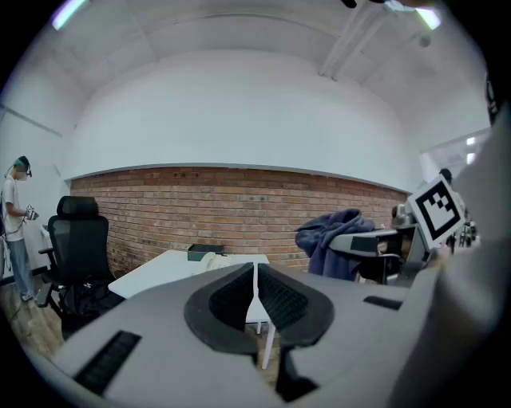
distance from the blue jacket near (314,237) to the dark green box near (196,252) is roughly 0.786 metres
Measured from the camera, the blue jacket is 0.194 metres away.
